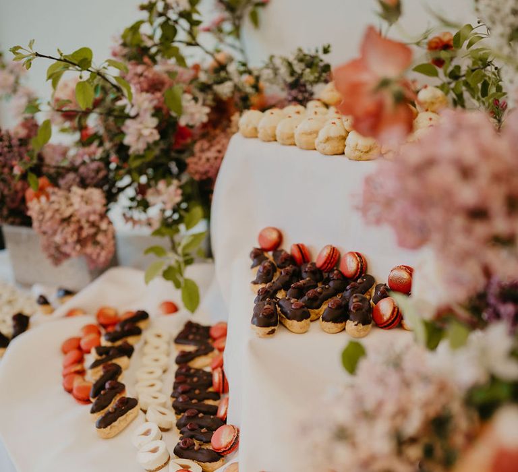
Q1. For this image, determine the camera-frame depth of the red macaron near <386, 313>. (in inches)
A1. 35.3 inches

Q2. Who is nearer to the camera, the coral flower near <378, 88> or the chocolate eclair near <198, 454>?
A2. the coral flower

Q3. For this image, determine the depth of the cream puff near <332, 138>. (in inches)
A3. 39.6 inches

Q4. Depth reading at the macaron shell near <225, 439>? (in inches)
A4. 37.3 inches

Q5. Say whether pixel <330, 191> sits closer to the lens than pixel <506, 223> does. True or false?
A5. false

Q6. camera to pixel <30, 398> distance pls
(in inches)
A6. 43.9 inches

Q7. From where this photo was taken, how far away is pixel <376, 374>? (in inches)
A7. 24.8 inches

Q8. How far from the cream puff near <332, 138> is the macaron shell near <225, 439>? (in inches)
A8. 17.3 inches

